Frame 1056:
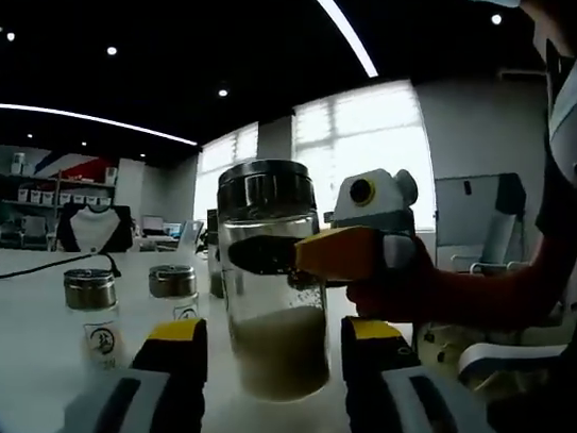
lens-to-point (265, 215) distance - 0.102m
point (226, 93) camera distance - 2.524m
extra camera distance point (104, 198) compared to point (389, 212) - 3.416m
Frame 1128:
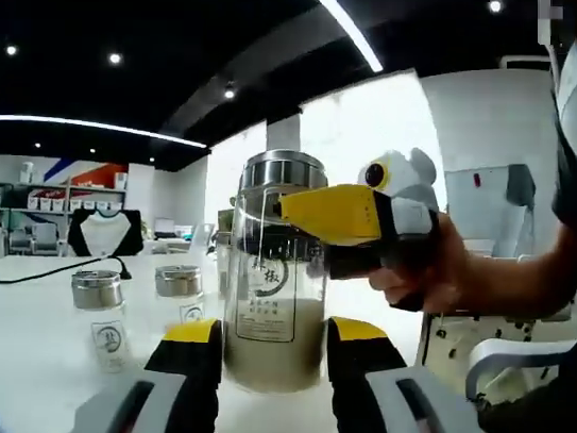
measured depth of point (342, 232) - 0.094m
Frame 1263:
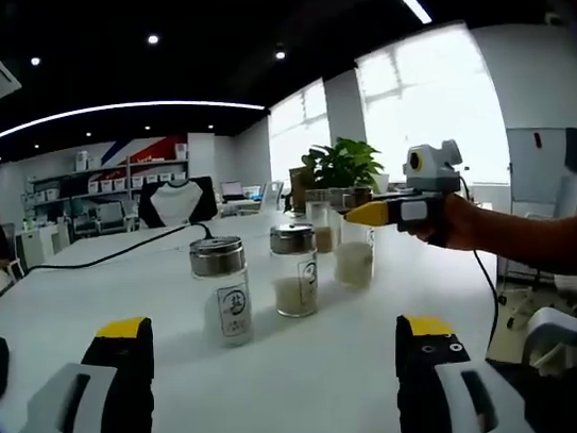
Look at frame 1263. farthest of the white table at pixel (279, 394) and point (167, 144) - Point (167, 144)
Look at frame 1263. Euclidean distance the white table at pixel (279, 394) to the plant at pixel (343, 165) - 0.960m
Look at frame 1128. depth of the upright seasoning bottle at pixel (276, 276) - 0.095m
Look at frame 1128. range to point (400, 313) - 0.281m
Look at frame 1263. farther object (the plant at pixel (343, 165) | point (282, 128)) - Point (282, 128)
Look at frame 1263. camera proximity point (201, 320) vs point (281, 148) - Point (201, 320)
